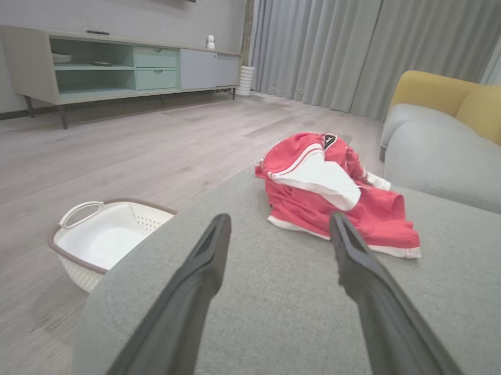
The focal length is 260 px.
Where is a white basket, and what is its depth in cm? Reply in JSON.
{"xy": [91, 242], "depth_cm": 62.2}
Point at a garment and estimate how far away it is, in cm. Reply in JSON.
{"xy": [311, 172], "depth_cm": 31.7}
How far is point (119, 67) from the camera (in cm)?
166.2
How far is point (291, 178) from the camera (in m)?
0.32
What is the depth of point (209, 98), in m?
2.99
